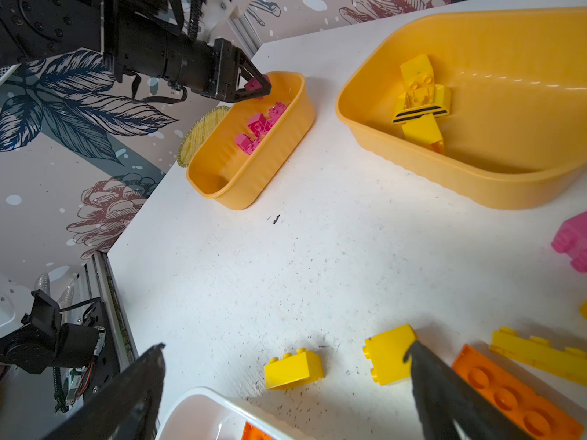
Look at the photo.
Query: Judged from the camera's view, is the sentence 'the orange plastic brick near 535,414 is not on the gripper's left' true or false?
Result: true
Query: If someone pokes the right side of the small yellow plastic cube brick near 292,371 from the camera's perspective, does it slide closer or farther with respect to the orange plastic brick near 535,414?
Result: farther
